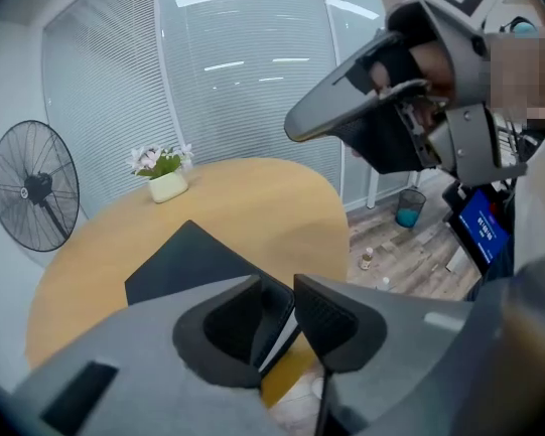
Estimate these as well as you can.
(1) Find the distance between the flower pot at (166,183) and the camera. I need it in meters. Roughly is fine.
Solution: 0.41
(2) Find the distance between the point at (404,229) and the camera. I need it in meters. Roughly is fine.
Solution: 1.08
(3) Find the distance between the point at (200,140) and the camera. I need it in meters. Roughly is fine.
Solution: 0.79
(4) Find the distance between the point at (192,82) and the camera. I need it in meters. Roughly is fine.
Solution: 0.60
(5) Find the distance between the point at (380,287) and the camera. I need it in meters. Roughly is fine.
Solution: 0.68
(6) Find the distance between the point at (175,230) and the camera. I need it in meters. Roughly is fine.
Solution: 0.29
(7) Which of the point at (404,262) or the point at (186,151) is the shorter distance from the camera?
Solution: point at (186,151)
(8) Give the 3D distance separating the flower pot at (166,183) and the point at (404,229). I need it in meters. Roughly is fine.
Solution: 1.64
